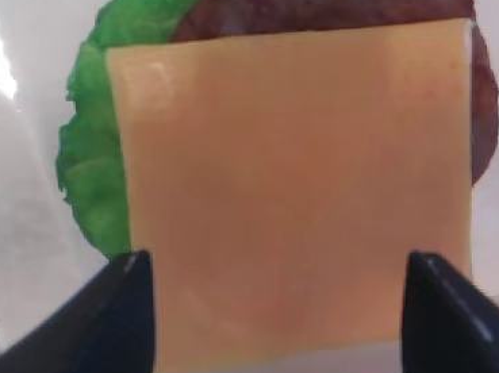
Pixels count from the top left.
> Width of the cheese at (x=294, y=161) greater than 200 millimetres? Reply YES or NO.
NO.
